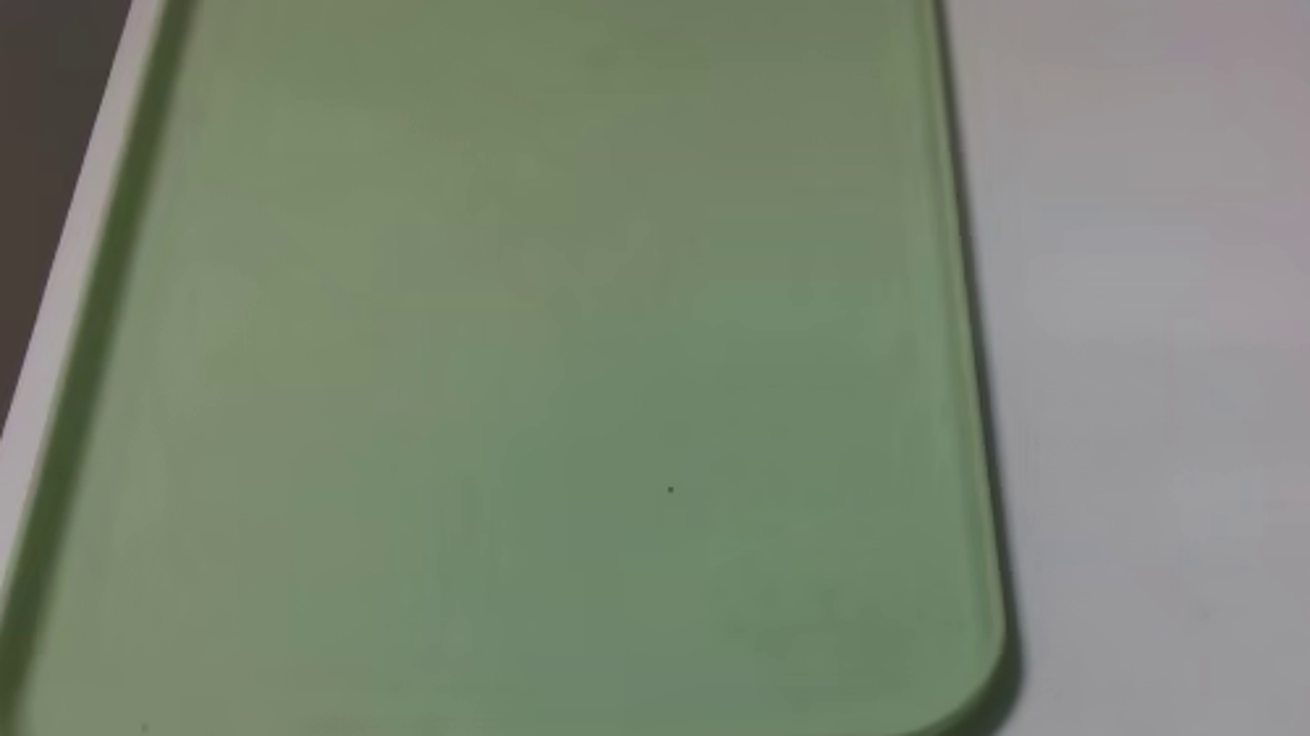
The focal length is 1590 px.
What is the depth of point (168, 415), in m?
0.467
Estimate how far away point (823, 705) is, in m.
0.393
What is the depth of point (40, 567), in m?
0.439
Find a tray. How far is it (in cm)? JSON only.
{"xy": [517, 417], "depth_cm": 45.3}
